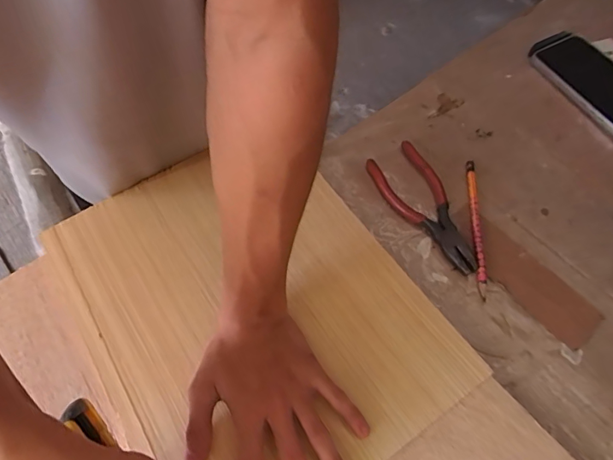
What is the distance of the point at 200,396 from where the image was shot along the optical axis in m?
0.322

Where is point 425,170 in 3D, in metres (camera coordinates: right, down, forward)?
(0.132, -0.066, 0.459)

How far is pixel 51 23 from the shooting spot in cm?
19.5

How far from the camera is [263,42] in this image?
19.8 centimetres

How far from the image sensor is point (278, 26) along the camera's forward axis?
18.9cm

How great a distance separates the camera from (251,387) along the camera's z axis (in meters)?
0.318

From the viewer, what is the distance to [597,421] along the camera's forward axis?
336mm

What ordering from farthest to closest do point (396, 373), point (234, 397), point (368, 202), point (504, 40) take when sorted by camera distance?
point (504, 40) → point (368, 202) → point (396, 373) → point (234, 397)

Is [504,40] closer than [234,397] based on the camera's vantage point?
No

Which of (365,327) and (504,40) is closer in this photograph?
(365,327)

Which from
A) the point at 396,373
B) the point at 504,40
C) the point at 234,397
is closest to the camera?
the point at 234,397

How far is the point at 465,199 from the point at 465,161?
0.054 m

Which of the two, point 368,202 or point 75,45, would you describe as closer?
point 75,45

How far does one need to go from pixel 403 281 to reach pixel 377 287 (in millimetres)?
26

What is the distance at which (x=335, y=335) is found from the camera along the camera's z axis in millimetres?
374

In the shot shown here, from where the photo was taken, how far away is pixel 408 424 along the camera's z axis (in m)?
0.334

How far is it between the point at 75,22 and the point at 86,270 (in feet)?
0.890

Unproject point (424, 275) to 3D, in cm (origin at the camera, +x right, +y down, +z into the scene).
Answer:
(11.7, 4.5, 41.2)

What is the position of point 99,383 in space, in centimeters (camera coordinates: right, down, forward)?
(-17.9, 13.2, 35.6)

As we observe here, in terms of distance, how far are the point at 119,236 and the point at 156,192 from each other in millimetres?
62

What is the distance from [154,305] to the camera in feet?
1.270

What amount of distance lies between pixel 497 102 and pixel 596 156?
0.125m

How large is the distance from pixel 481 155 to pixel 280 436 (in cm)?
36.1
